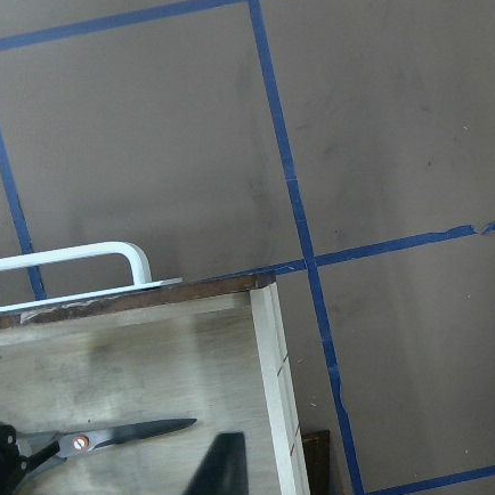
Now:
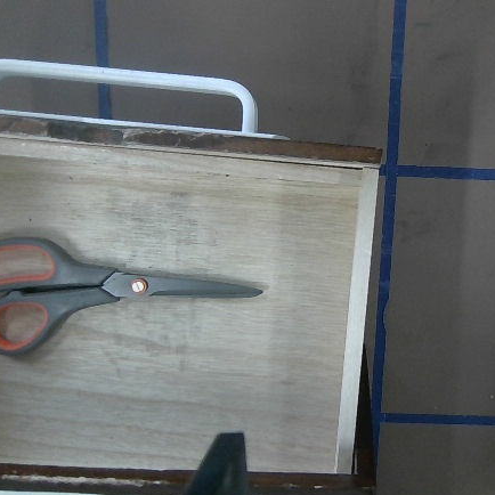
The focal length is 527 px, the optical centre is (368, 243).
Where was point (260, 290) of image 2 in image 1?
[193, 418]
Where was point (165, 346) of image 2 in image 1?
[120, 492]
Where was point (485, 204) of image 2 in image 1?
[406, 272]
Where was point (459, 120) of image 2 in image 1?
[359, 202]
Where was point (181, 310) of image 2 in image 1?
[126, 455]
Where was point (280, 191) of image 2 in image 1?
[190, 321]
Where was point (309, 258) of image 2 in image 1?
[233, 376]
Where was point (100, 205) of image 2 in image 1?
[32, 376]
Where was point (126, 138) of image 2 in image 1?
[23, 323]
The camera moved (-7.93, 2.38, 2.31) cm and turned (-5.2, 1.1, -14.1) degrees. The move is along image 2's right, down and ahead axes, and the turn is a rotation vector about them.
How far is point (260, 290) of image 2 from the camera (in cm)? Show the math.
Match in image 1: (193, 418)
Lens distortion: small
Without the rotation = (193, 418) rotated by (5.2, -1.1, 14.1) degrees = (155, 320)
Shift in x = 155 - 260 = -105 px
Pixels from centre = 155 - 368 = -213 px
Depth = (focal length * move right - pixels from centre * move ahead) / shift = (527 * (-7.93) - (-213) * 2.31) / (-105) = (-4179.11 - (-492.03)) / (-105) = -3687.08 / (-105) = 35.1 cm
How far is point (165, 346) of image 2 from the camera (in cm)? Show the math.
Match in image 1: (120, 492)
Lens distortion: small
Without the rotation = (120, 492) rotated by (5.2, -1.1, 14.1) degrees = (69, 372)
Shift in x = 69 - 165 = -96 px
Pixels from centre = 69 - 368 = -299 px
Depth = (focal length * move right - pixels from centre * move ahead) / shift = (527 * (-7.93) - (-299) * 2.31) / (-96) = (-4179.11 - (-690.69)) / (-96) = -3488.42 / (-96) = 36.3 cm
